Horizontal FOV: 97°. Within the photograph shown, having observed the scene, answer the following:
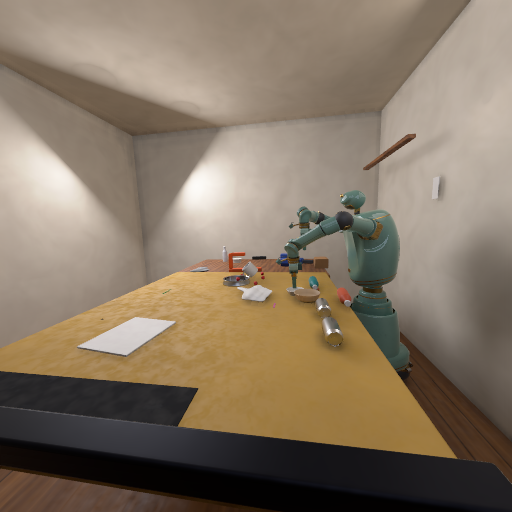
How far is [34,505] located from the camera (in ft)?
3.129

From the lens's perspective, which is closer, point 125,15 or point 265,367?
point 265,367

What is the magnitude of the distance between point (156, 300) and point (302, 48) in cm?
211.9

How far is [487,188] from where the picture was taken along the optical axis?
1.289 m

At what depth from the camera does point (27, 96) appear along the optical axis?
6.489ft

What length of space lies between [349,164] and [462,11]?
1504 millimetres

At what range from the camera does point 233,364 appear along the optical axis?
66.9cm

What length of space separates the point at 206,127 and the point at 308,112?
1359 mm

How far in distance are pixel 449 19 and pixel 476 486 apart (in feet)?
8.141

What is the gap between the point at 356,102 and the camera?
255.1 centimetres

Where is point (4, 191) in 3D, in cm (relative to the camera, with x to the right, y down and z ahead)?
(-202.5, -51.9, 181.3)

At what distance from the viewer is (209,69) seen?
1937mm

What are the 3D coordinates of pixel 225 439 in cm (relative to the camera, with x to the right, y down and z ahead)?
(-5.1, 30.8, 37.7)

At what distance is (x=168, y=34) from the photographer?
5.155ft

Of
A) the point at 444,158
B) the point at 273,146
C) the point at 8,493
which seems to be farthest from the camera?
the point at 273,146

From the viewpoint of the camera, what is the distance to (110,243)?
2872 mm

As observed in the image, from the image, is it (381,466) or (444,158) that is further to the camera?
(444,158)

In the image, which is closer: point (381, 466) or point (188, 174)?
point (381, 466)

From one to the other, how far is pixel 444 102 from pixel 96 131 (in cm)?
345.3

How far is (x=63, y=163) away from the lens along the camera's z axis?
90.01 inches

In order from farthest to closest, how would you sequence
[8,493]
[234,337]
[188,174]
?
[188,174] > [8,493] > [234,337]

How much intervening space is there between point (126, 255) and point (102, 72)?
6.713ft

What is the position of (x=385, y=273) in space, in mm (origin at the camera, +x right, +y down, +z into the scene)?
(807, 109, 1402)
